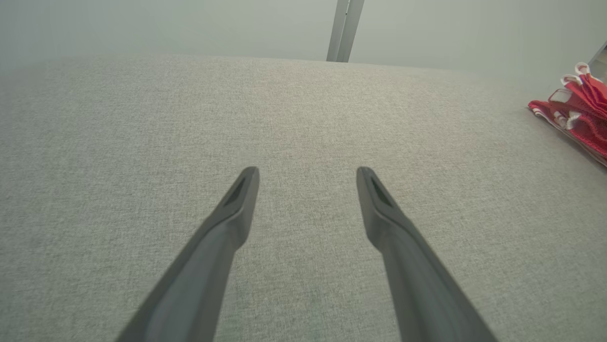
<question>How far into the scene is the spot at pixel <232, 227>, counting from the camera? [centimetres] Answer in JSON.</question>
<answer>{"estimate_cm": 7.9}</answer>
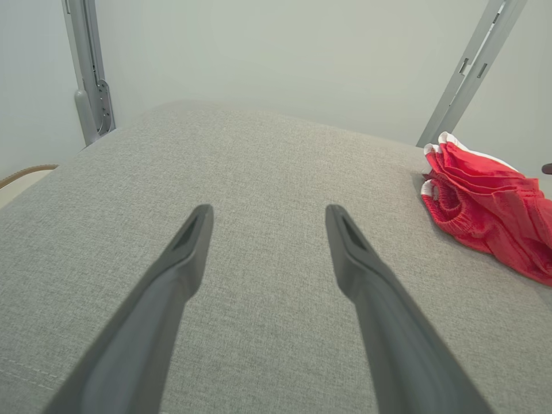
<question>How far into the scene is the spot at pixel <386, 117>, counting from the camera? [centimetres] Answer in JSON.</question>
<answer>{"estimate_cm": 77.9}</answer>
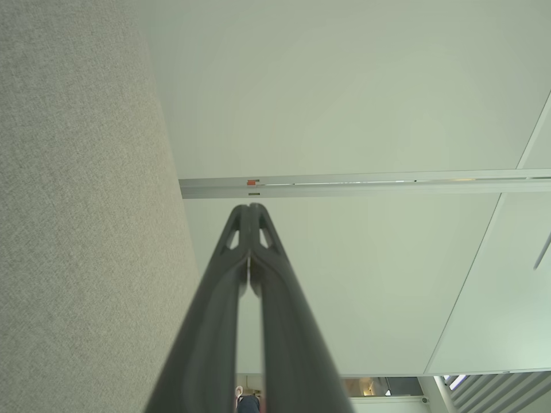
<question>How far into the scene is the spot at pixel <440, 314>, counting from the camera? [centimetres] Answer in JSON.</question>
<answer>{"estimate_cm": 109.4}</answer>
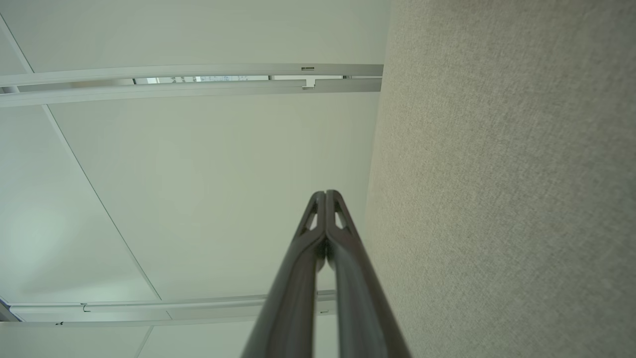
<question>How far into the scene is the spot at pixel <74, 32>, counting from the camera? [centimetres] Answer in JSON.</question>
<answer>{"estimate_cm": 58.5}</answer>
